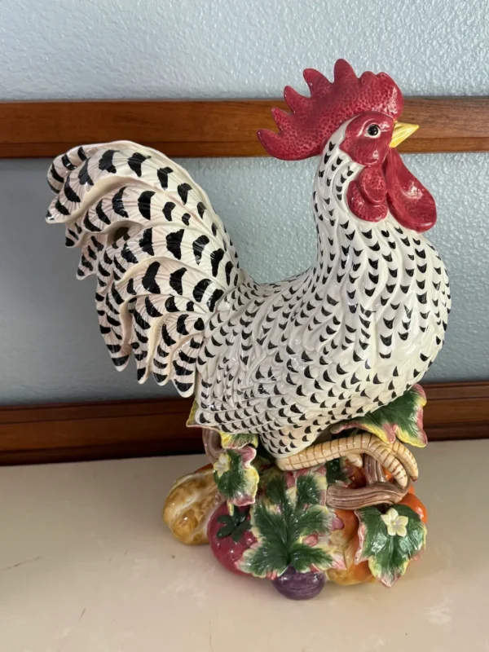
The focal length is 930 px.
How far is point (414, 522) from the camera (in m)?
0.83
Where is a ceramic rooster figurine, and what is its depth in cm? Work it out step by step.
Pixel: (284, 324)
Opposite edges: (84, 145), (422, 434)
Size in the image = sqrt((422 - 84)^2 + (434 - 145)^2) = 445 px
True size ≈ 38.0 cm
Distance = focal length * true size / size in the image = 930 * 38.0 / 445 = 79.4 cm
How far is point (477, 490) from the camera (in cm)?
99.9
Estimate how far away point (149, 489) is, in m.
1.01
